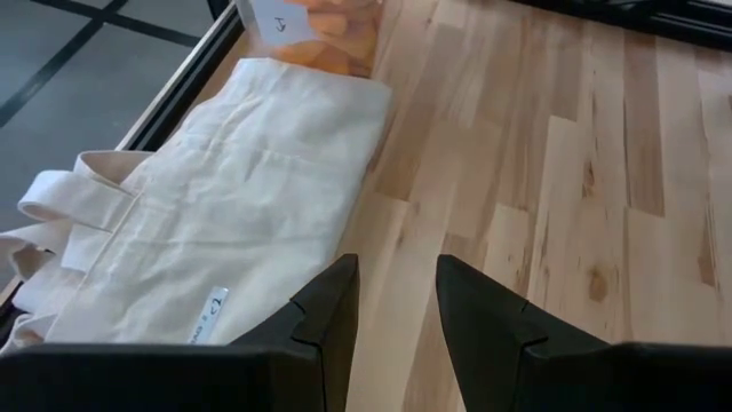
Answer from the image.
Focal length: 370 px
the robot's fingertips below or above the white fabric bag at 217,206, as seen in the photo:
below
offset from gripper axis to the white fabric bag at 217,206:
6 inches to the left; 2 inches down
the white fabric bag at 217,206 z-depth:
13 inches
